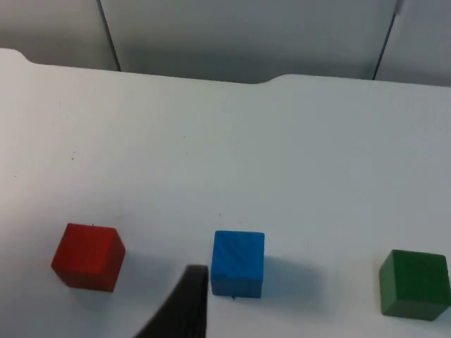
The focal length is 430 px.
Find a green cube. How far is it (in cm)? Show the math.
Location: (414, 283)
Edges: (411, 318), (418, 252)
Size in the image = √((418 - 411)² + (318 - 252)²) = 66 px
Actual size ≈ 6.4 cm
Distance from the camera = focal length · actual size / size in the image = 430 · 6.4 / 66 = 41.7 cm
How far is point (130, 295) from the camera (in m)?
0.446
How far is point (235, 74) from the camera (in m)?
0.706
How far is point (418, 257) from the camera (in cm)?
40.8
